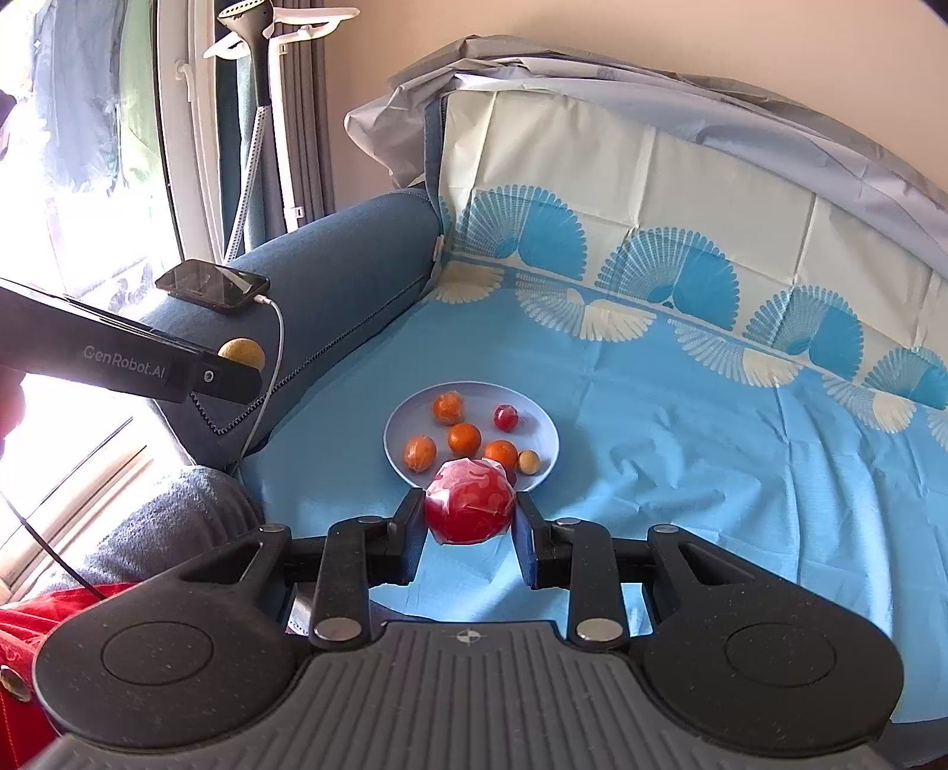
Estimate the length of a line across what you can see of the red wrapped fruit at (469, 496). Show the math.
True size ≈ 2.6 cm
Endpoints: (467, 544), (472, 460)
Apparent size = √((472 - 467)² + (544 - 460)²) = 84 px
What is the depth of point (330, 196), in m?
1.15
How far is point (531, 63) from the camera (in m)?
0.65
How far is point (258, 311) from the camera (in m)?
0.47
